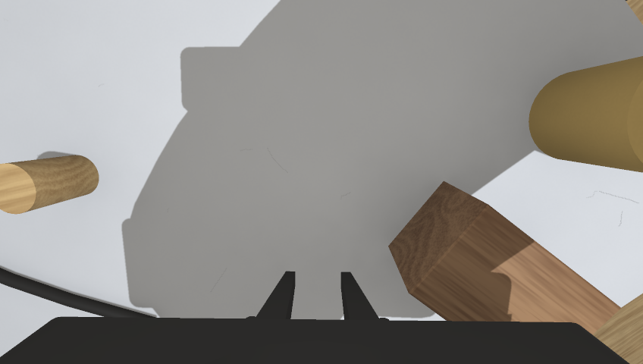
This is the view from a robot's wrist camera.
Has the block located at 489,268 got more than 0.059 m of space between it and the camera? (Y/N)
Y.
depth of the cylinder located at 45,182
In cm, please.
Close to 11.7 cm.
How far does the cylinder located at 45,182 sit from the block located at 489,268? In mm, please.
My estimate is 161 mm.
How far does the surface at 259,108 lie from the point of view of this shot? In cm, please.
Roughly 13.5 cm from the viewpoint.
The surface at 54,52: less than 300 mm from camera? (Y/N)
Y.
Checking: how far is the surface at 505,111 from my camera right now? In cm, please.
I'd estimate 13.0 cm.
